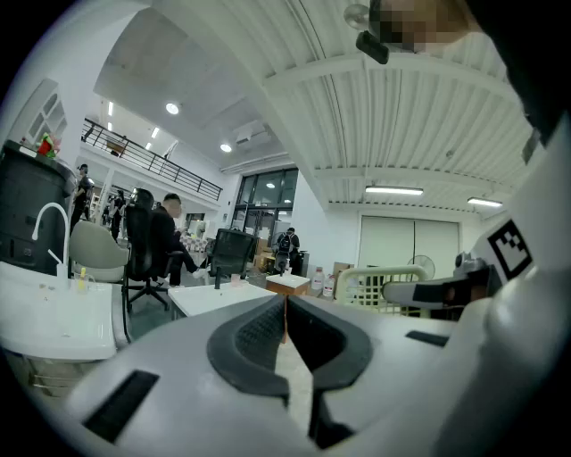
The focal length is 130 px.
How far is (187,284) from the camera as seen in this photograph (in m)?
1.84

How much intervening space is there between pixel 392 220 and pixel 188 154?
8.72m

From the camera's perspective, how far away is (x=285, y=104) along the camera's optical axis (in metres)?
1.31

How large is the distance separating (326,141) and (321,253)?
128.89 inches

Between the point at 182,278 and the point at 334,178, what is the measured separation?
3.50 metres

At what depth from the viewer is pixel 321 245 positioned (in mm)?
4279

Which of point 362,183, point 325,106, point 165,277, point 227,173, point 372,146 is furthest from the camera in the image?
point 227,173

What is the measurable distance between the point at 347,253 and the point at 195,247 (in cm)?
404.0

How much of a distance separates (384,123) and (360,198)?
255.0 centimetres

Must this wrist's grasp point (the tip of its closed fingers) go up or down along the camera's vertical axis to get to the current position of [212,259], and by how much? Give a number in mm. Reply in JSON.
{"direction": "down", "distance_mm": 321}

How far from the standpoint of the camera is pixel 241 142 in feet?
15.42

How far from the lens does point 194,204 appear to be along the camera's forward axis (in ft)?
19.51

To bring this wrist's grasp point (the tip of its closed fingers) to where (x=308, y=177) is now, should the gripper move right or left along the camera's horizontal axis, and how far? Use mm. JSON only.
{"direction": "right", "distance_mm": 473}

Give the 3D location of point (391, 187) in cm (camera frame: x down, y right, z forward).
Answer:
(-76.7, 201.1, 209.1)

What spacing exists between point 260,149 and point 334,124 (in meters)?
5.16

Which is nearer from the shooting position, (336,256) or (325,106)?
(325,106)

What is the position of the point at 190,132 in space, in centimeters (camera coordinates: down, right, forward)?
(-439.5, -429.5, 462.3)

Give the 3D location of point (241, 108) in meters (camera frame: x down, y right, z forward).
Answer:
(-4.419, -1.585, 3.841)

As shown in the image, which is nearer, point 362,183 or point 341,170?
point 341,170

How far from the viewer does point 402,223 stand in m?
3.38

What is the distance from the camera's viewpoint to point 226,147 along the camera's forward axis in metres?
5.30

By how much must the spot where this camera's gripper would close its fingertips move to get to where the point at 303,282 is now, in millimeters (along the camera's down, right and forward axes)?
(683, 254, 1636)

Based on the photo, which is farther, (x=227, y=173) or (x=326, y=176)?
(x=227, y=173)

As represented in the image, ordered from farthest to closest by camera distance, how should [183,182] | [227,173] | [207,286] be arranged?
[227,173], [183,182], [207,286]

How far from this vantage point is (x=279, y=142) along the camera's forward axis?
5328 mm

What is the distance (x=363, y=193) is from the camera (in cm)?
322.7

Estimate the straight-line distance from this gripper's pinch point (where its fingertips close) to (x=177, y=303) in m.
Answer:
0.82
